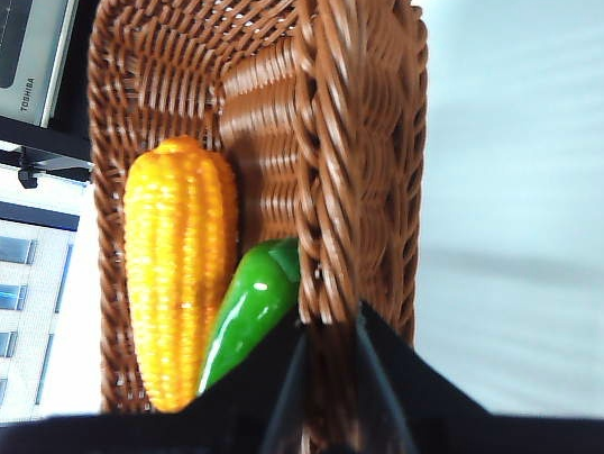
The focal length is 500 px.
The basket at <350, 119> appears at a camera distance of 4.4 inches.
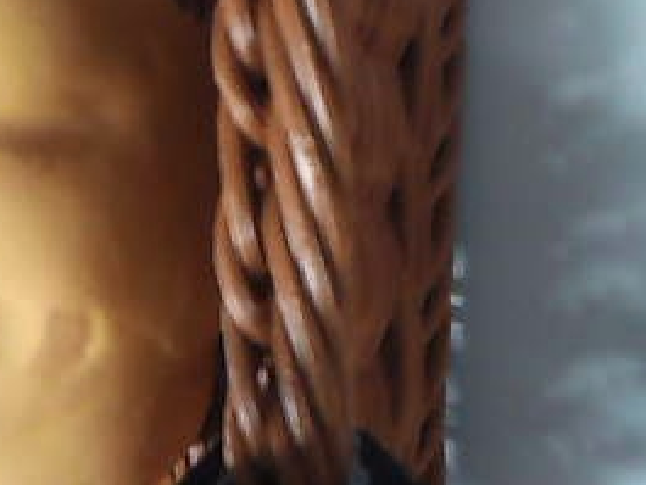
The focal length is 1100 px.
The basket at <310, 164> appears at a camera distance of 4.4 inches.
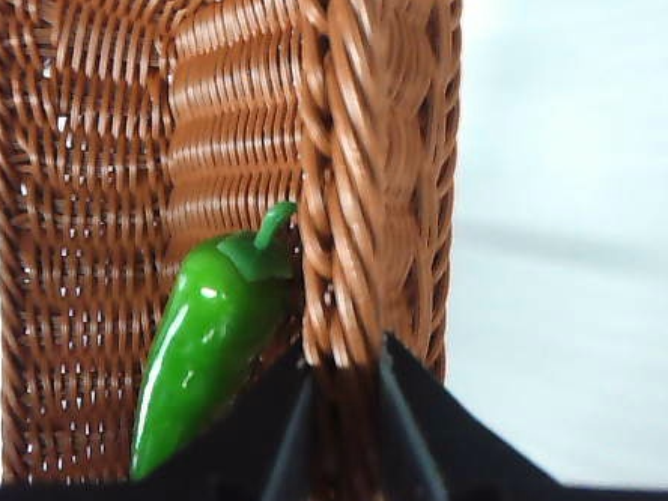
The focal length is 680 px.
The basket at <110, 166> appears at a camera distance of 10.4 inches.
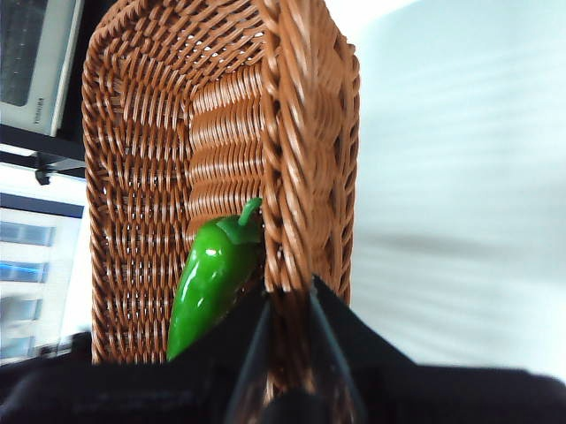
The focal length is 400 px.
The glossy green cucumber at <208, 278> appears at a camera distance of 7.2 inches.
